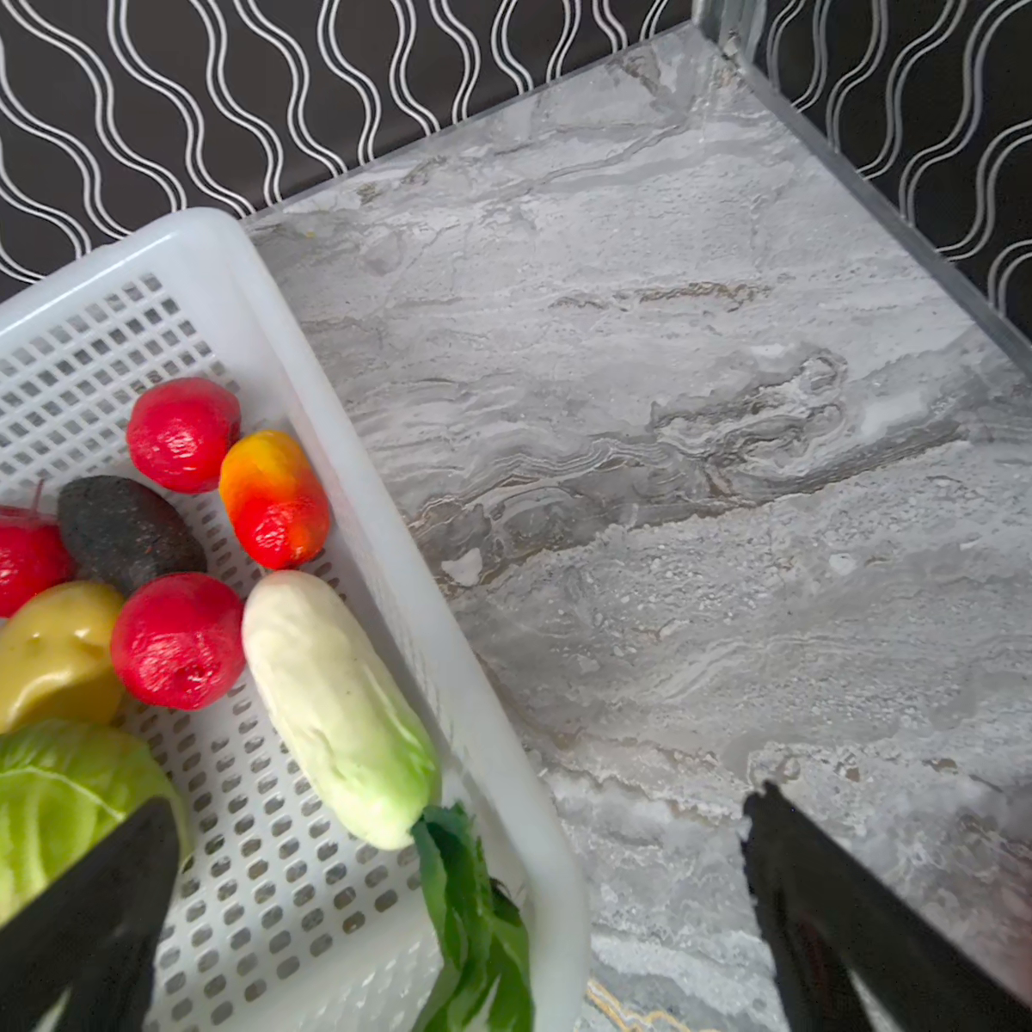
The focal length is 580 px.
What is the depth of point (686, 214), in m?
0.36
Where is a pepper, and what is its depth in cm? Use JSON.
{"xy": [43, 672], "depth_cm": 25.9}
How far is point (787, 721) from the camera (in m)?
0.25
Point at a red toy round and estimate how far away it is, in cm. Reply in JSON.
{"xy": [187, 414], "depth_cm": 30.0}
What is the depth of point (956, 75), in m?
0.33
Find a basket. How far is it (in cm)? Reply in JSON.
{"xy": [296, 940], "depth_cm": 24.4}
